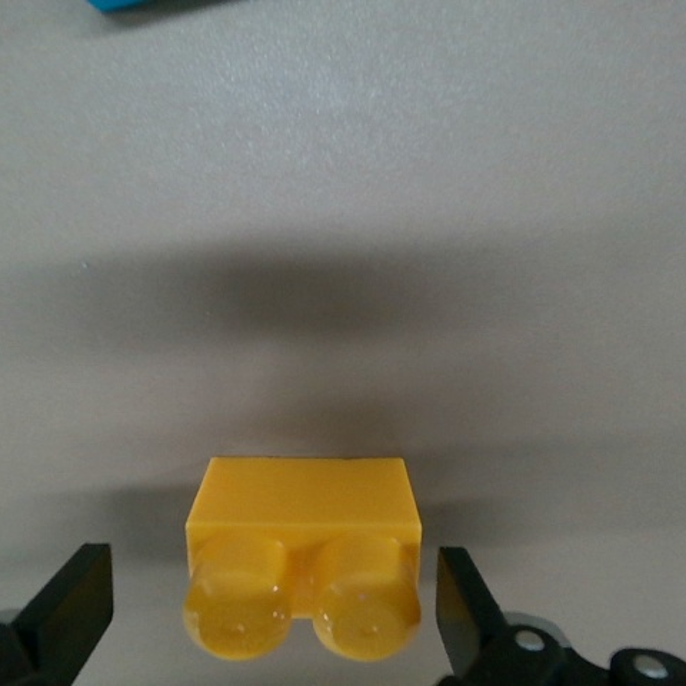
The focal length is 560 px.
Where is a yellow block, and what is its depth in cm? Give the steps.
Location: (293, 536)
Opposite edges: (189, 556), (418, 559)
Apparent span = √((418 − 189)² + (559 − 556)²) = 229 px
Real span ≈ 6.0 cm
Distance = focal length × real span / apparent span = 560 × 6.0 / 229 = 14.7 cm
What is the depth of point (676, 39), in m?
0.138
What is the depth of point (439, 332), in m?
0.161
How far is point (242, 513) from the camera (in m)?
0.146
